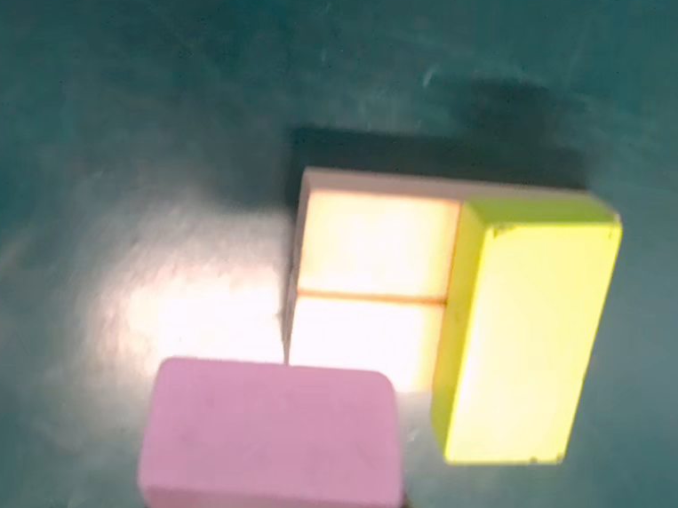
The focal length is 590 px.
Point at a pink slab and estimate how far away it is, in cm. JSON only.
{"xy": [268, 479], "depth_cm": 7.0}
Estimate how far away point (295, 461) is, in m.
0.071
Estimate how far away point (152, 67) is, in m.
0.142
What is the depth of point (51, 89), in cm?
14.3
